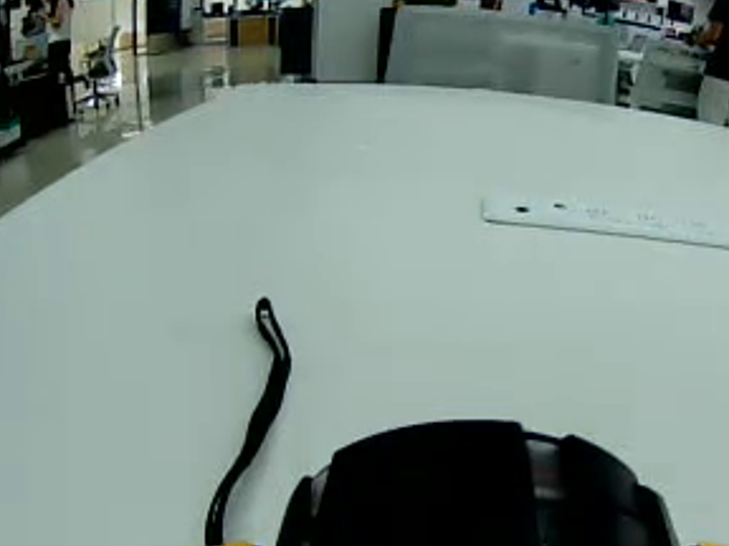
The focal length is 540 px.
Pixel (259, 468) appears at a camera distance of 0.185 meters.
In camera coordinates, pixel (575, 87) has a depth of 0.895 meters.
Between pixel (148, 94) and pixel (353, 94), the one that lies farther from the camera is pixel (148, 94).
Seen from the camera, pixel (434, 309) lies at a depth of 0.275 meters.
